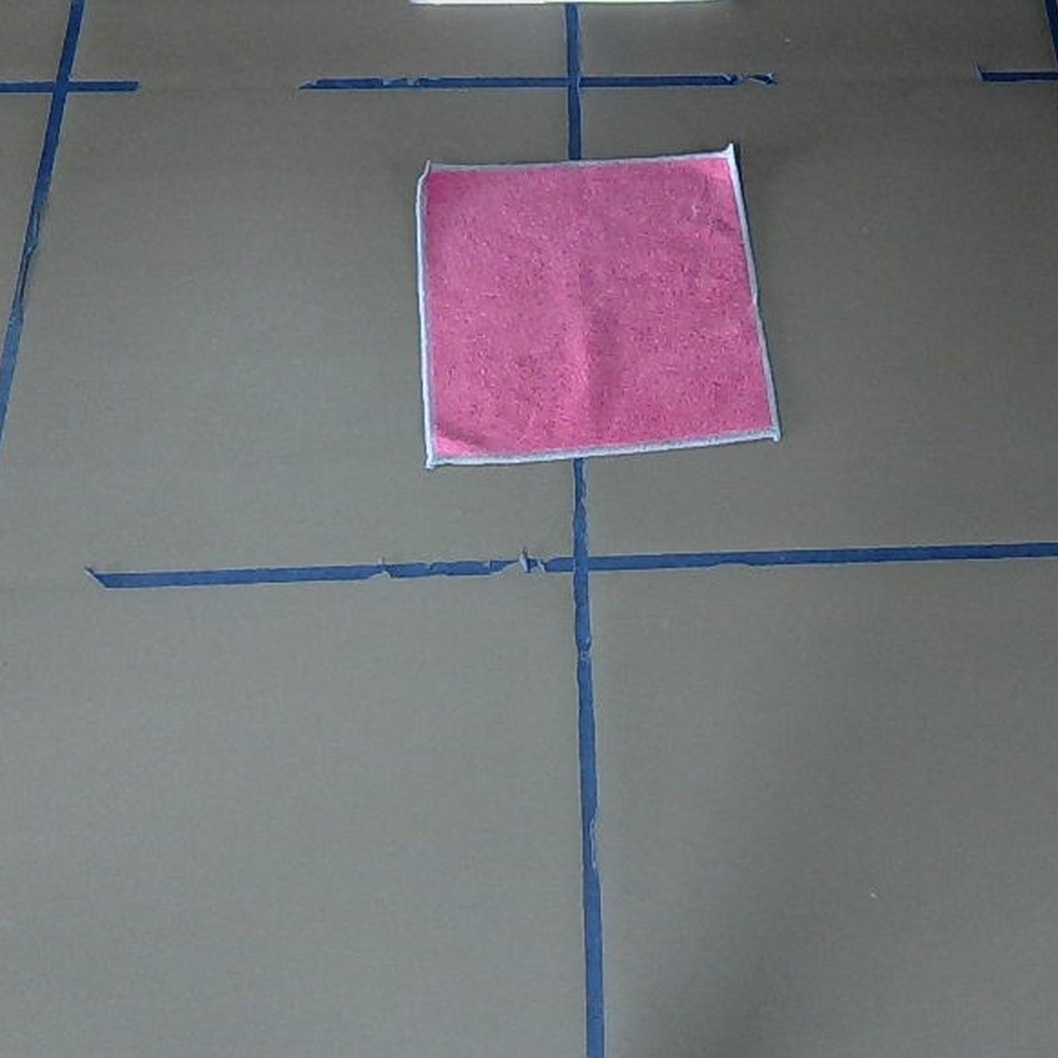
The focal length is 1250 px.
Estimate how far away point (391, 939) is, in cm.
73.7
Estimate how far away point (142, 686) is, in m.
0.790
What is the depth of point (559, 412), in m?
0.873
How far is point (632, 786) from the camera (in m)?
0.776
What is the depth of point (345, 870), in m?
0.750
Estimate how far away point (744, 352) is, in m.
0.897
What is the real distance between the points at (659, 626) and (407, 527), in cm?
18.2
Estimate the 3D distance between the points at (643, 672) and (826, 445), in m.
0.206
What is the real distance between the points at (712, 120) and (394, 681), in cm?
49.2
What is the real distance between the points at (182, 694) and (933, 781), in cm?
47.5
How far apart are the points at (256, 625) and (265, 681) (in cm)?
3.9
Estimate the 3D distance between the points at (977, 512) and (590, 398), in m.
0.278
